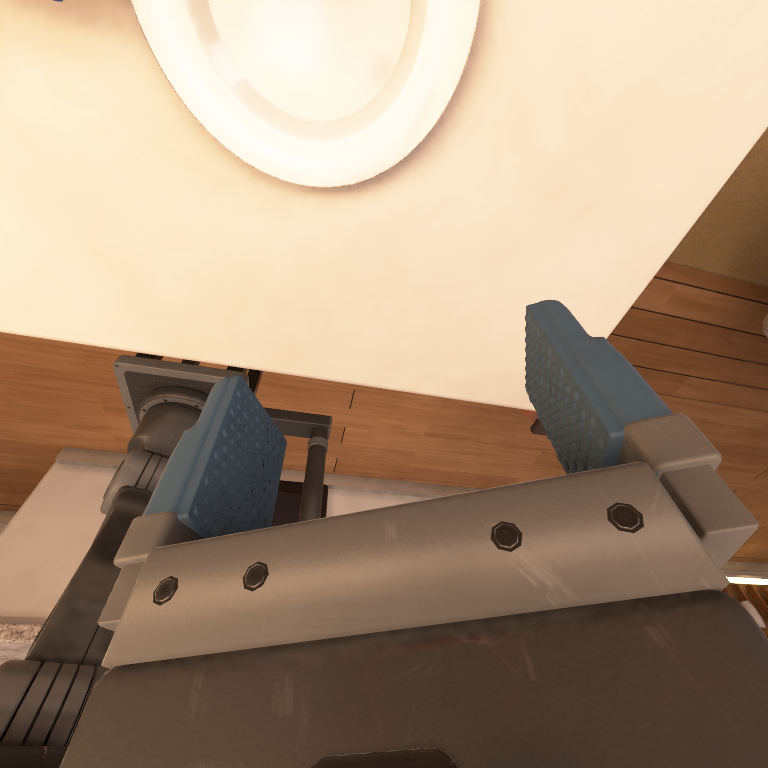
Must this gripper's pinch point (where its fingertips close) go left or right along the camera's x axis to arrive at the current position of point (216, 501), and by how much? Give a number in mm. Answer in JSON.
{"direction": "left", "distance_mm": 47}

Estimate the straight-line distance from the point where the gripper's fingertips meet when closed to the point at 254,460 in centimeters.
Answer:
5.2

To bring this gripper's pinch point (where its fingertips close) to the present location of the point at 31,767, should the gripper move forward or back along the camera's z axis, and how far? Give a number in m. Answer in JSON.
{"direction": "forward", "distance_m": 0.030}

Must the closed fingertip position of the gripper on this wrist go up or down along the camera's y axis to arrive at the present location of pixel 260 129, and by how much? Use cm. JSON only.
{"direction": "up", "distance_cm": 22.6}

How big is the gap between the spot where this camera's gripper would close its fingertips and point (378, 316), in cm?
36.0

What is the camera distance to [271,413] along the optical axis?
668 millimetres

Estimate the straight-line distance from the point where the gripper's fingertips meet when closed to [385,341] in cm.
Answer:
38.1

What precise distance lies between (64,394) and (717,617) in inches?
91.34

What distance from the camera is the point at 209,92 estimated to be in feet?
1.011

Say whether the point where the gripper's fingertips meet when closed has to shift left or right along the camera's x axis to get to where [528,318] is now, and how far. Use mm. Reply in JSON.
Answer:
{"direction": "right", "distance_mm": 42}

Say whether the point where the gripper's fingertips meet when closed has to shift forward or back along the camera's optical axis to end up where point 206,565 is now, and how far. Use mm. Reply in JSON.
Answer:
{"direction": "back", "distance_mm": 63}

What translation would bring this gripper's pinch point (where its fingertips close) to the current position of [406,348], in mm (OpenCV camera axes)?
(30, -49, 386)

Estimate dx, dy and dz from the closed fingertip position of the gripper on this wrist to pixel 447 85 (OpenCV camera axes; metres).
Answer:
(0.052, -0.252, 0.179)

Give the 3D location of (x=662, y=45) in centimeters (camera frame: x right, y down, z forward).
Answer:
(23.9, -29.1, 31.6)

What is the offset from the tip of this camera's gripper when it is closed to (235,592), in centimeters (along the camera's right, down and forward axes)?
(-2.7, 3.6, -6.8)

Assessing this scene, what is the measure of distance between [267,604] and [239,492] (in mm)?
54

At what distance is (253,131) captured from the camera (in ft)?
1.075

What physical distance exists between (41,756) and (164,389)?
1.502ft

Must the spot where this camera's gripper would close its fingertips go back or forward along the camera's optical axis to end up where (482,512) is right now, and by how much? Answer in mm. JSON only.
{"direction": "back", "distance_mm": 69}

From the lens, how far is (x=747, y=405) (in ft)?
6.659
